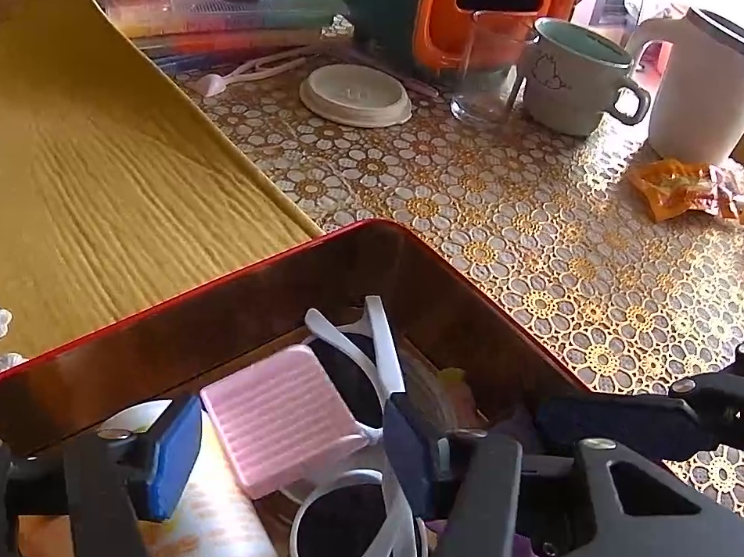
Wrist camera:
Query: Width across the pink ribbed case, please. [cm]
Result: About 4.1cm across.
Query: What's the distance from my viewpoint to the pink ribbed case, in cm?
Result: I'd estimate 18.4cm.
